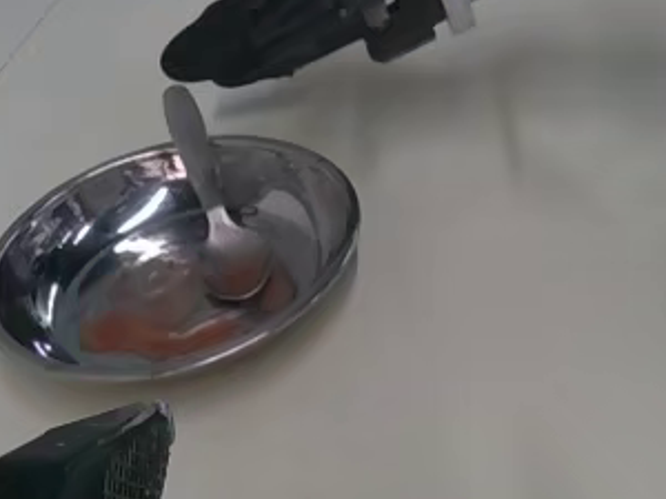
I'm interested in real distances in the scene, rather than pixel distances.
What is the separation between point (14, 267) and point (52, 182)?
0.104 meters

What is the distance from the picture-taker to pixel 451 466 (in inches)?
10.02

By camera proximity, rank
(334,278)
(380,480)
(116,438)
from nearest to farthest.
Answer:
(116,438) < (380,480) < (334,278)

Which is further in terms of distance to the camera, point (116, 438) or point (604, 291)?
point (604, 291)

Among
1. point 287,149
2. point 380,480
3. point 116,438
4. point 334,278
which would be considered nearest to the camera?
point 116,438

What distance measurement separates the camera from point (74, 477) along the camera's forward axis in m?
0.075

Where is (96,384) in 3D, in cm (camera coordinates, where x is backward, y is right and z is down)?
(-31.4, -8.4, 4.9)

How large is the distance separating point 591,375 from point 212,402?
0.410ft

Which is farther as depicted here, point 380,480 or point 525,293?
point 525,293

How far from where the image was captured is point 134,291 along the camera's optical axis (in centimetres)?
34.0

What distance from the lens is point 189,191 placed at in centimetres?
36.8

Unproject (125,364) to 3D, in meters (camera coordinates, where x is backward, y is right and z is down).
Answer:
(-0.299, -0.070, 0.040)

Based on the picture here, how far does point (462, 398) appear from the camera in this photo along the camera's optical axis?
0.901 feet

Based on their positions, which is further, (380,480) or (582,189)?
(582,189)

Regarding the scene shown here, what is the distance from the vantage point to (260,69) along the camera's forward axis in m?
0.380

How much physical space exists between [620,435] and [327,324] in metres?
0.111

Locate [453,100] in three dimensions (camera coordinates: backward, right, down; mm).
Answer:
(-423, 57, -69)

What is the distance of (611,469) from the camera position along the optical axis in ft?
0.798

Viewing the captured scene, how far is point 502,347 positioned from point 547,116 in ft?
0.488

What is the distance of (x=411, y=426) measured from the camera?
0.269 metres

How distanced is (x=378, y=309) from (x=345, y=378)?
35 millimetres

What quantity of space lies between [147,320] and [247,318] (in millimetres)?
39

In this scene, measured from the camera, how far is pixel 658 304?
294mm
